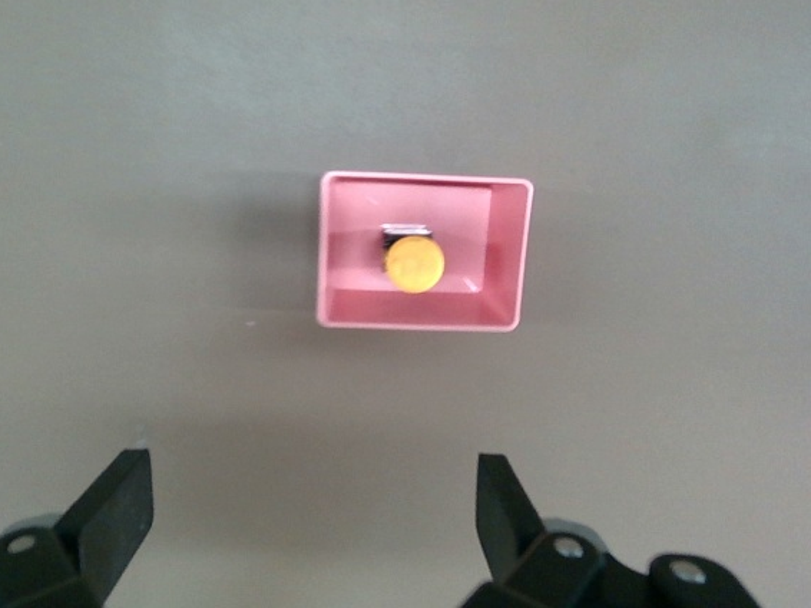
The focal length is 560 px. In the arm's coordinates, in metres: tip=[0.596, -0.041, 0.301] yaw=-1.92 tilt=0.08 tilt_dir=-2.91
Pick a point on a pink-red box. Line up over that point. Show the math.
Pink-red box: at (354, 260)
Going straight down, the gripper lands at: (322, 291)
Error right in the image ≈ 0.026 m
Error up in the image ≈ 0.011 m
Image right, in the arm's axes = (cos(yaw), sin(yaw)) = (cos(-1.92), sin(-1.92)) = (-0.342, -0.940)
Image up, in the arm's axes = (-sin(yaw), cos(yaw)) = (0.940, -0.342)
Move = error right × image right + error up × image up = 0.026 × (-0.342, -0.940) + 0.011 × (0.940, -0.342) = (0.001, -0.028) m
New position = tip + move = (0.596, -0.041) + (0.001, -0.028) = (0.597, -0.069) m
Length of the move = √(0.001² + (-0.028)²) = 0.028 m
Lined up before moving (within 0.02 m)? 0.028 ≥ 0.02, so no
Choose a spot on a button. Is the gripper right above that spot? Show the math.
Button: at (411, 263)
Going straight down, the gripper lands at: (322, 291)
Error right in the image ≈ 0.060 m
Error up in the image ≈ 0.022 m
Image right, in the arm's axes = (cos(yaw), sin(yaw)) = (cos(-1.92), sin(-1.92)) = (-0.342, -0.940)
Image up, in the arm's axes = (-sin(yaw), cos(yaw)) = (0.940, -0.342)
Move = error right × image right + error up × image up = 0.060 × (-0.342, -0.940) + 0.022 × (0.940, -0.342) = (0.000, -0.064) m
New position = tip + move = (0.596, -0.041) + (0.000, -0.064) = (0.596, -0.105) m
Length of the move = √(0.000² + (-0.064)²) = 0.064 m
Lined up (within 0.02 m)? 0.064 ≥ 0.02, so no
